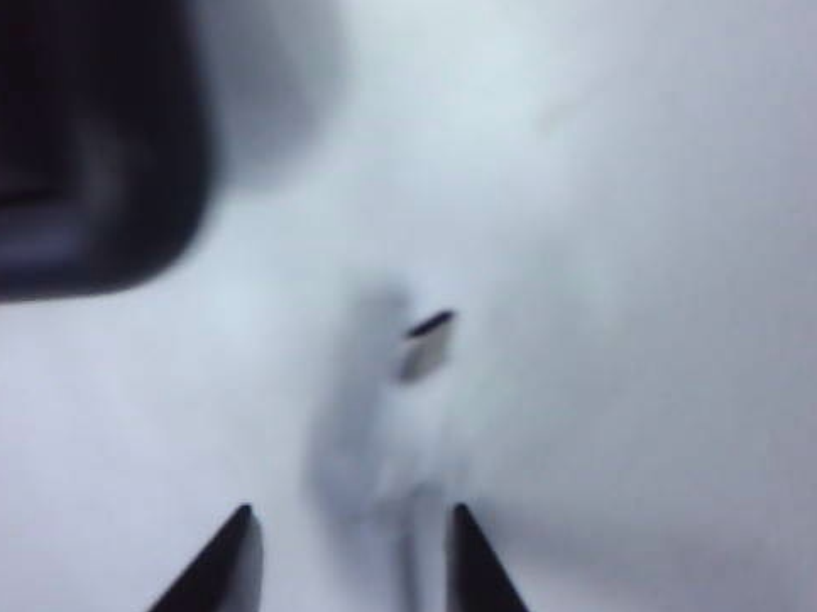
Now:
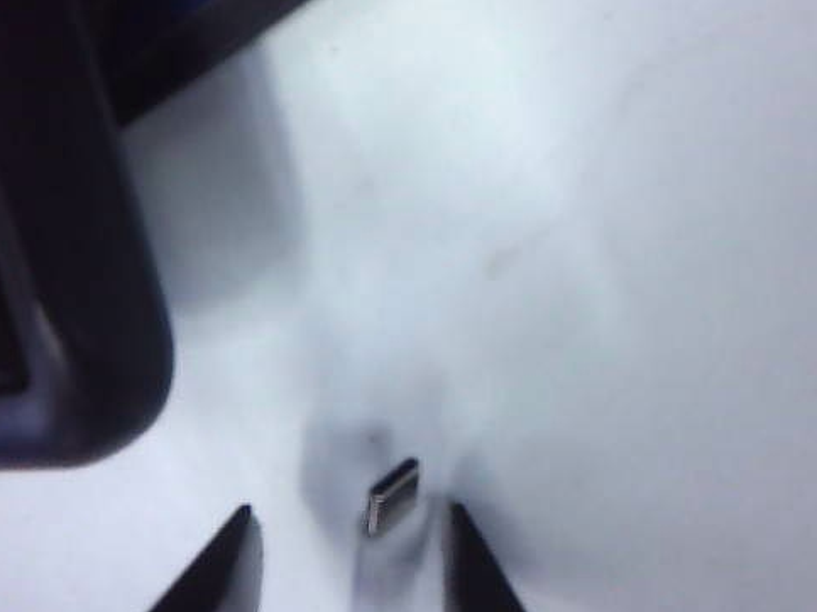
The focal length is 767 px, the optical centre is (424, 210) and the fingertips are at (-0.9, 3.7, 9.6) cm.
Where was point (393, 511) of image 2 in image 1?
[425, 360]
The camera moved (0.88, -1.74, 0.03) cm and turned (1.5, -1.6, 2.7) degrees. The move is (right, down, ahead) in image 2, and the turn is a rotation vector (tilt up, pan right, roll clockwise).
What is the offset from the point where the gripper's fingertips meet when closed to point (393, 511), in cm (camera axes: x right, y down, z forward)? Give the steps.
Match in image 1: (425, 360)
Lens distortion: small
Without the rotation = (425, 360) rotated by (-1.5, 1.6, -2.7) degrees = (454, 380)
Shift in y = 380 - 511 = -131 px
Pixels from centre = 380 - 210 = 170 px
Depth = (focal length * move down - pixels from centre * move ahead) / shift = (767 * (-1.74) - 170 * 0.03) / (-131) = (-1334.58 - 5.1) / (-131) = -1339.68 / (-131) = 10.2 cm
Right of the camera = (x - centre x) * depth / focal length = (393 - 424) * 10.2 / 767 = -0.4 cm
Down from the camera = (y - centre y) * depth / focal length = (511 - 210) * 10.2 / 767 = 4.0 cm
Offset = (right, down, depth) - fingertips = (-0.4, 4.0, 10.2) - (-0.9, 3.7, 9.6) = (0.5, 0.3, 0.6) cm
If I closed now, would that point be between the fingertips? yes
